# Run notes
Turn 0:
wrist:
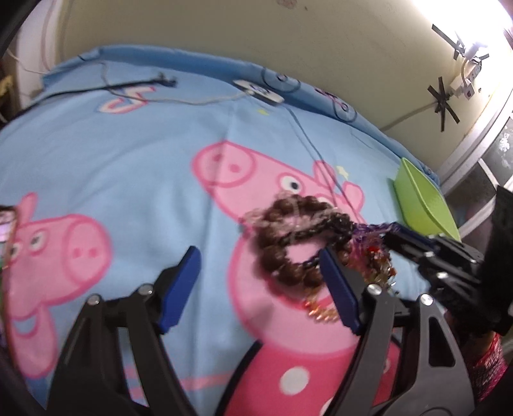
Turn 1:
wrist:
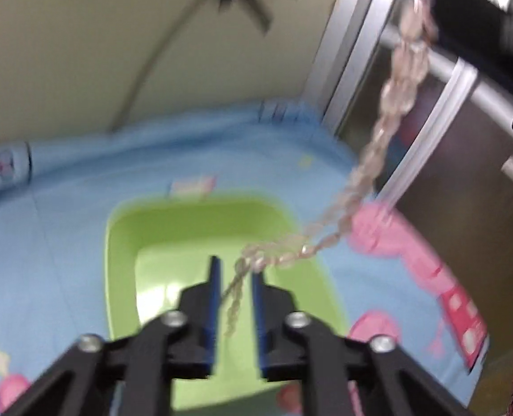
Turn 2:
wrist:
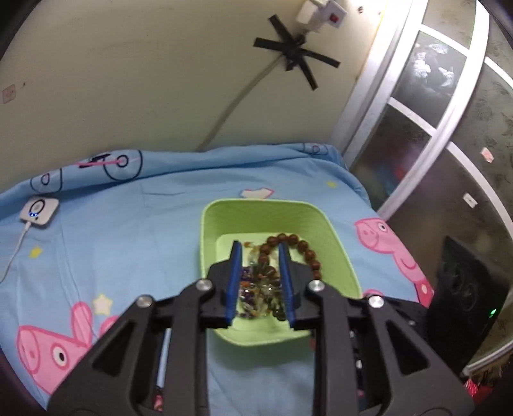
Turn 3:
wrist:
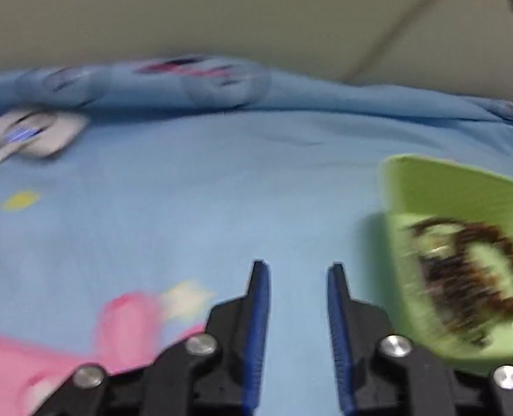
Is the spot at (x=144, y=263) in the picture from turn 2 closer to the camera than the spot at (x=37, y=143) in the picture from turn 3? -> Yes
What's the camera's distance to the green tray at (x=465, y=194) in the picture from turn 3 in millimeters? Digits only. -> 291
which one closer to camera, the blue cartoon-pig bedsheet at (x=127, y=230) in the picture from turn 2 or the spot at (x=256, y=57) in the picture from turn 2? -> blue cartoon-pig bedsheet at (x=127, y=230) in the picture from turn 2
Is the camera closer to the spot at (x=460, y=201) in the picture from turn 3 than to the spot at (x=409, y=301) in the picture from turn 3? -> No
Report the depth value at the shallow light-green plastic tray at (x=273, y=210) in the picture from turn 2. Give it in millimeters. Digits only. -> 272
